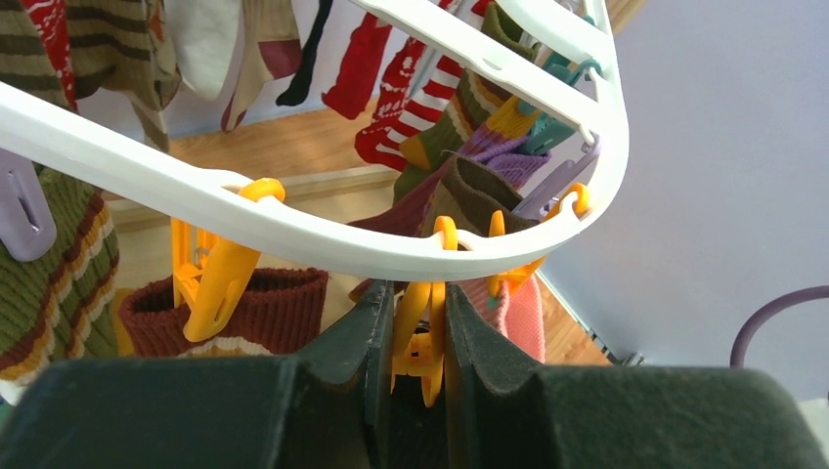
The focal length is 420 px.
how far the orange clothespin @ 420,342 from gripper fingers
Round it. Write numbers in words. -> two centimetres
